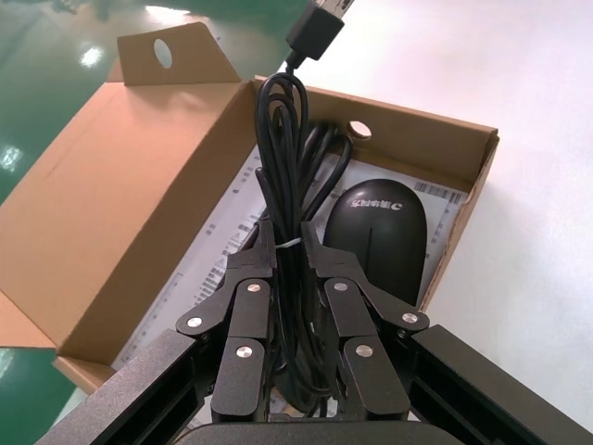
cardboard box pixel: (x=460, y=149)
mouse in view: yes
